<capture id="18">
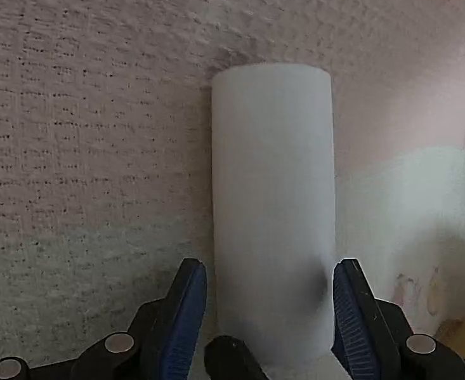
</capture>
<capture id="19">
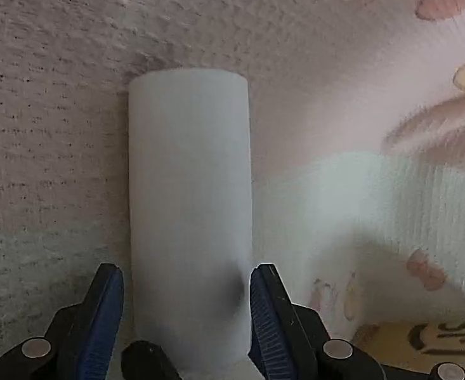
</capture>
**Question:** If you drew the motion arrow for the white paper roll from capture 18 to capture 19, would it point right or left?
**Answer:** Left

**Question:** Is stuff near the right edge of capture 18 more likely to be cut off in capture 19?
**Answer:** No

